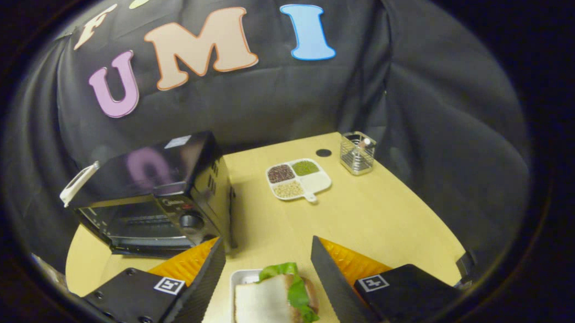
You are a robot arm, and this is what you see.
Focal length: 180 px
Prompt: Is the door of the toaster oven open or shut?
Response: The toaster oven's door is shut.

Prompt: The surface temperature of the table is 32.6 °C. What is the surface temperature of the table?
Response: 32.6 °C

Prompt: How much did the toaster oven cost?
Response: The photo can't tell.

Prompt: Pick the farther one: the surface at [383, 104] or the surface at [211, 130].
Response: surface at [383, 104]

Prompt: The worktop at pixel [382, 217]: how much farther than the small white tray at pixel [241, 278]? I need it in cm. Leave out the unit.
Response: 10.3

Prompt: What depth would a depth sensor at the camera report for the white divided dish at pixel [299, 179]? I need it in cm. Leave out the unit.
Response: 47.5

Prompt: How much distance separates the camera from the toaster oven at pixel [157, 195]? I need it in cm. Leave out the unit.
Response: 18.5

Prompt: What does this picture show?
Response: A two-fingered gripper is over a light wooden table with a black toaster oven, a divided dish of small items, a metal wire holder and bread with lettuce, in front of a black cloth hung with colourful letters.

